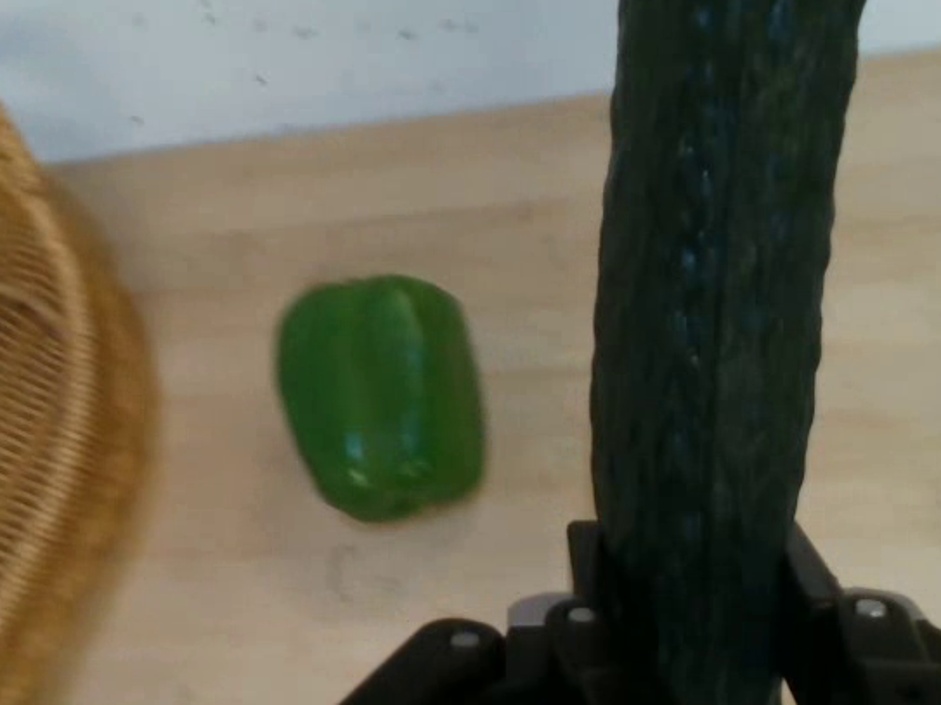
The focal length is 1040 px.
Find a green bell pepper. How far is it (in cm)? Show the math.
Pixel: (382, 397)
Edge pixels: (353, 278), (410, 514)
Apparent size = √((410 - 353)² + (514 - 278)²) = 243 px
True size ≈ 8.8 cm
Depth = focal length · true size / apparent size = 1040 · 8.8 / 243 = 37.7 cm
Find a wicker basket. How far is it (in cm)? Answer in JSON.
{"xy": [16, 487], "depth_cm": 43.9}
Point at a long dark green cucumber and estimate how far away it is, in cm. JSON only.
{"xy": [720, 298], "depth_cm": 14.0}
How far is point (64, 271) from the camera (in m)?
0.381
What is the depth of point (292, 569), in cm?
41.7
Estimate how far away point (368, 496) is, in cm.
37.0
